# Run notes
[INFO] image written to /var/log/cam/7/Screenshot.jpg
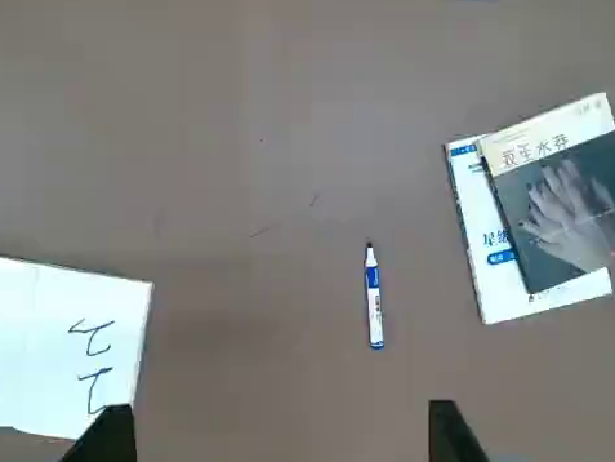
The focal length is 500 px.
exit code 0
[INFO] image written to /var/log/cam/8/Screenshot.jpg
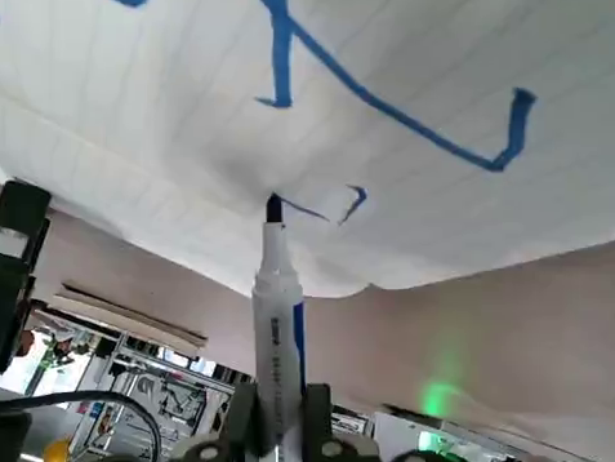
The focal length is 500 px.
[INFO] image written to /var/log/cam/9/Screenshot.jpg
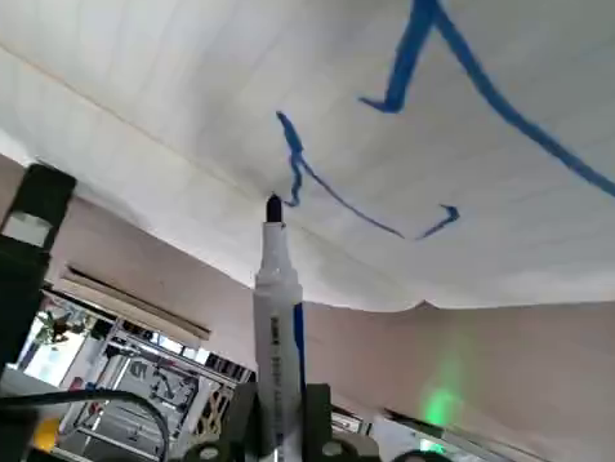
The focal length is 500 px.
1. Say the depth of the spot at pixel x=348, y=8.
72 millimetres
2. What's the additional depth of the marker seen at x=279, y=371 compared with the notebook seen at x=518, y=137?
53 millimetres
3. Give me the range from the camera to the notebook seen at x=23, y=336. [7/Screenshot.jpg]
625 millimetres
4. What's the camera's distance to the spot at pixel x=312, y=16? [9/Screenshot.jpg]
76 millimetres
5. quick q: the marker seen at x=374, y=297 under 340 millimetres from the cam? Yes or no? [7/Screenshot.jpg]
No
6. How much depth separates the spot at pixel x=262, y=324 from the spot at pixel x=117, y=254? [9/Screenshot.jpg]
291 millimetres
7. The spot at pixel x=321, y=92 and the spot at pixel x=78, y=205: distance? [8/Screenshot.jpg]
193 millimetres
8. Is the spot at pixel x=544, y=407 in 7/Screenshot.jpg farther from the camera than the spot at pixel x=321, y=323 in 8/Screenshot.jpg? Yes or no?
Yes
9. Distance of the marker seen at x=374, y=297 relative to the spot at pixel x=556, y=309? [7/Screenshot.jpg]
244 millimetres
